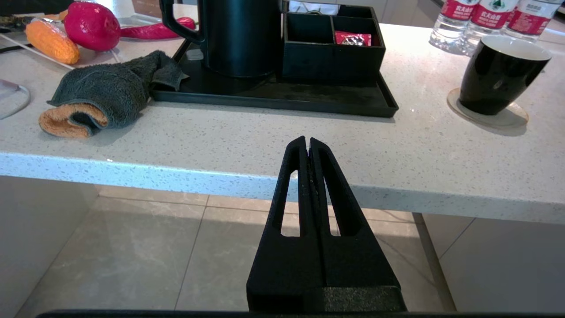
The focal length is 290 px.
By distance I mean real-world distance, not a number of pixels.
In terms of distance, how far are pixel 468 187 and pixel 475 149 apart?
0.275ft

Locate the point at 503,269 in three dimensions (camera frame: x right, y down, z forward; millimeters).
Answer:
(672, 325, 855)

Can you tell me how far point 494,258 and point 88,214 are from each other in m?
1.591

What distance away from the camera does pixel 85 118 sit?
0.328 metres

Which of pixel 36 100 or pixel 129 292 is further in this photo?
pixel 129 292

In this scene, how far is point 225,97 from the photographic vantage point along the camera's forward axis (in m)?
0.405

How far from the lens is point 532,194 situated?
32.9 centimetres

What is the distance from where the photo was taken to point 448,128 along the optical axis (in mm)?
419

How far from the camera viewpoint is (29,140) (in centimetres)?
32.2

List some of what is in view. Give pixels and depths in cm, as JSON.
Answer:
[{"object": "black cup", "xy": [499, 73], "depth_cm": 39.9}, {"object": "matte black kettle", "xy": [241, 35], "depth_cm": 42.6}]

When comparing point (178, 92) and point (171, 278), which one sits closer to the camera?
point (178, 92)

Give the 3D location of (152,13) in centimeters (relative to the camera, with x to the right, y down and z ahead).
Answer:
(-28.8, -33.2, 64.6)

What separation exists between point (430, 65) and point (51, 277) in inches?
57.05

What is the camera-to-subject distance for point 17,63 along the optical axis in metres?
0.444

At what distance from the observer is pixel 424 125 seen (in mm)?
421

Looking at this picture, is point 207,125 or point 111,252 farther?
point 111,252

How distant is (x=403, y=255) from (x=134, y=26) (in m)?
1.247

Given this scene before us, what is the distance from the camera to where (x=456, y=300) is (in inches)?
41.17
